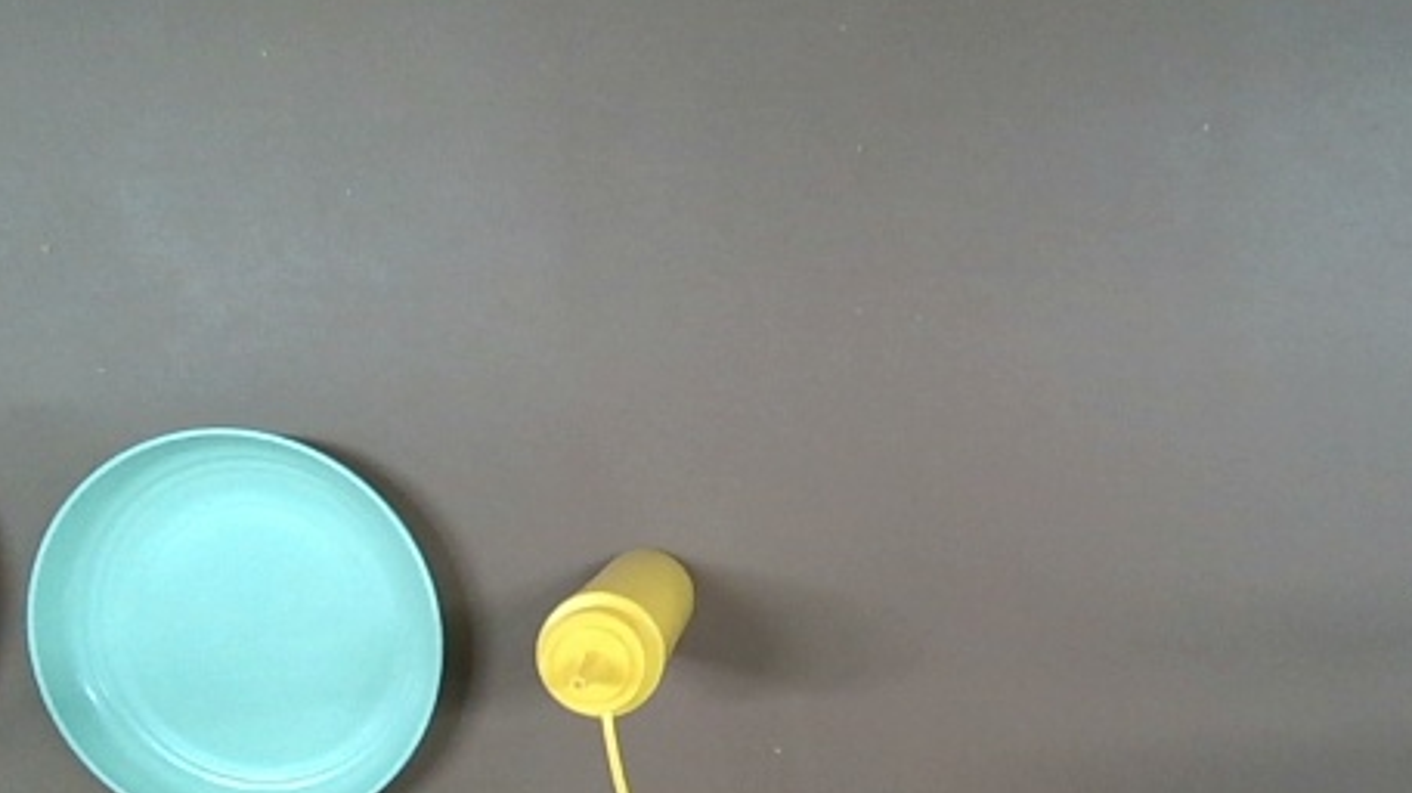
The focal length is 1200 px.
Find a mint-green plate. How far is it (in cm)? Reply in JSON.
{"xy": [236, 642], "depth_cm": 58.5}
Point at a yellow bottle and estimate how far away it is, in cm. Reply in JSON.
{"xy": [608, 642], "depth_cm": 43.2}
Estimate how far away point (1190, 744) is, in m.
0.58
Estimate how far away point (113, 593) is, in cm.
57.9
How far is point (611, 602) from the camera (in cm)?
44.1
